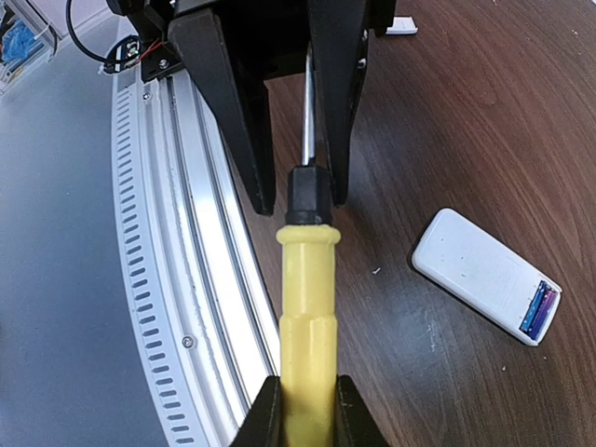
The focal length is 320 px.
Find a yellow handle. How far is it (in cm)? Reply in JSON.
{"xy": [307, 323], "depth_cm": 8.2}
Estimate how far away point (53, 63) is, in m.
0.403
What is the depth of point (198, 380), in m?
0.224
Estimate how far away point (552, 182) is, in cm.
23.5
